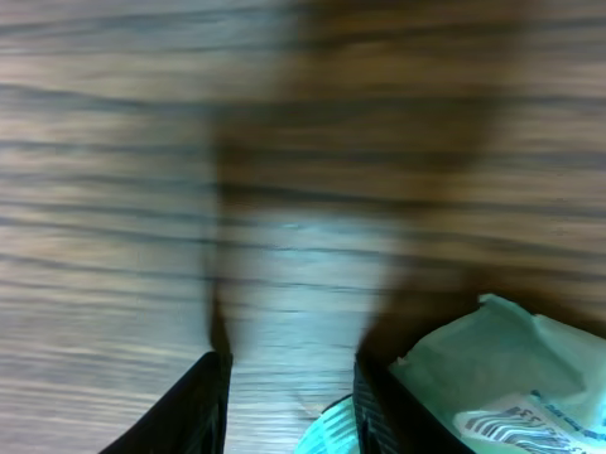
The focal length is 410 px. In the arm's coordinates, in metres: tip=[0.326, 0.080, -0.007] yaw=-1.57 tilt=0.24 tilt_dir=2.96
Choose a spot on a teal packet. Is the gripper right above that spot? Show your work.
Teal packet: at (529, 386)
Going straight down, the gripper lands at: (294, 365)
Offset right in the picture ~ 0.047 m
Offset up in the picture ~ 0.010 m (measured in the arm's xy plane; from this camera angle, the point appears below the landing spot)
Picture right, in the arm's axes = (cos(yaw), sin(yaw)) = (cos(-1.57), sin(-1.57)) = (0.001, -1.000)
Picture up, in the arm's axes = (-sin(yaw), cos(yaw)) = (1.000, 0.001)
Move = offset right * picture right + offset up * picture up = 0.047 * (0.001, -1.000) + 0.010 * (1.000, 0.001) = (0.010, -0.047) m
Goal = tip + move = (0.326, 0.080) + (0.010, -0.047) = (0.336, 0.033) m
Distance to move = sqrt(0.010**2 + (-0.047)**2) = 0.048 m
Lined up (within 0.02 m)? 0.048 >= 0.02, so no
